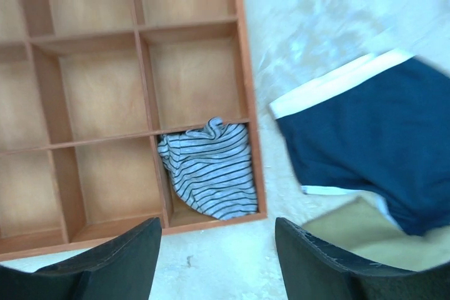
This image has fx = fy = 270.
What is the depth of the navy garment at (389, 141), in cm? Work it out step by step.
Actual size ≈ 19.4 cm
Edges: (357, 63), (426, 231)
Size in pixels = √((426 - 357)² + (231 - 63)²) = 182 px
Distance from the camera = focal length × actual size / size in pixels = 270 × 19.4 / 182 = 28.8 cm
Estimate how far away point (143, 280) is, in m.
0.11
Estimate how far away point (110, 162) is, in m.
0.27
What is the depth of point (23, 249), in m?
0.23
